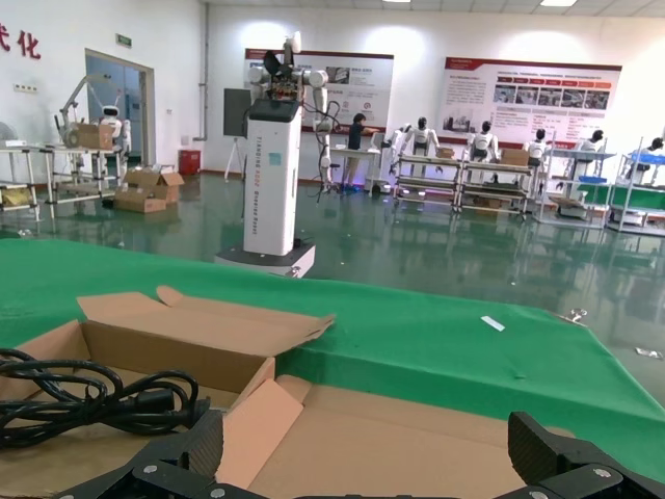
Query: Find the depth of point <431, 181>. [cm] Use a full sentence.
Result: Point <431, 181> sits 594.5 centimeters from the camera.
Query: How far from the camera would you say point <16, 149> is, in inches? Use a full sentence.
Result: In camera coordinates, point <16, 149> has a depth of 154.5 inches.
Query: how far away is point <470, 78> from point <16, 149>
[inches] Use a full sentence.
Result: Point <16, 149> and point <470, 78> sit about 226.5 inches from each other.
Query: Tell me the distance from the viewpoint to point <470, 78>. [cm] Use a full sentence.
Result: The camera is separated from point <470, 78> by 601.7 centimeters.
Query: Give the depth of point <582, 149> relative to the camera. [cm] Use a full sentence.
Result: Measured from the camera, point <582, 149> is 557.9 centimeters away.
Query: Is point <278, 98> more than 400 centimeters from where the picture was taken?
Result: no
